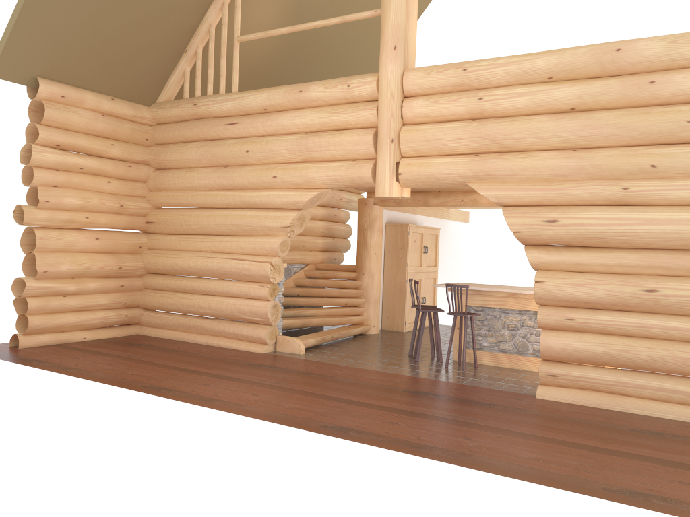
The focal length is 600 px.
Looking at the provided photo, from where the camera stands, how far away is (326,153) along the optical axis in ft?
31.0

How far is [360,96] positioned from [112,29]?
435 cm

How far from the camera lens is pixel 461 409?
691 cm

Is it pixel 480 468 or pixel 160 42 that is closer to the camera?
pixel 480 468

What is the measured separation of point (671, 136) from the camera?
699cm

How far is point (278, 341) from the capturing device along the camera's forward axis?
33.5 ft

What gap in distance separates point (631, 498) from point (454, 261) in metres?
13.0

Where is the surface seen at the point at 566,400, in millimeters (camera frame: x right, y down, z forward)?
(2754, 1773, 7435)

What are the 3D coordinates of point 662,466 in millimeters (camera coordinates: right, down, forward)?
(2798, 1835, 5274)

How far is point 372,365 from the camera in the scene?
9350 mm

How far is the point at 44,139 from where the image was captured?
31.7ft

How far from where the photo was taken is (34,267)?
1011cm

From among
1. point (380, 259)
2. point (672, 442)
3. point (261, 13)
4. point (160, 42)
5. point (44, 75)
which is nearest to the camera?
point (672, 442)

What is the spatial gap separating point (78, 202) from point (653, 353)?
9054mm

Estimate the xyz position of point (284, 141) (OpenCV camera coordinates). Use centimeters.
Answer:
(-99, -193, 982)

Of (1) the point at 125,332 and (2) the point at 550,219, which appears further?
(1) the point at 125,332

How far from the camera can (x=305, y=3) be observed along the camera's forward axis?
40.4 ft

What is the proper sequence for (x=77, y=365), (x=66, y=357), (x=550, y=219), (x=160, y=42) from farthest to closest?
(x=160, y=42)
(x=66, y=357)
(x=77, y=365)
(x=550, y=219)

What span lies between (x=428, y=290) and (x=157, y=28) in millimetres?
8151

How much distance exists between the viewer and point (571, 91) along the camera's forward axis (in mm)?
7570

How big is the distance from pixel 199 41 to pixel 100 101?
2119 millimetres

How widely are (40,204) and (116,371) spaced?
3.38 meters

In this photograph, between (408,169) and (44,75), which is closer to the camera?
(408,169)
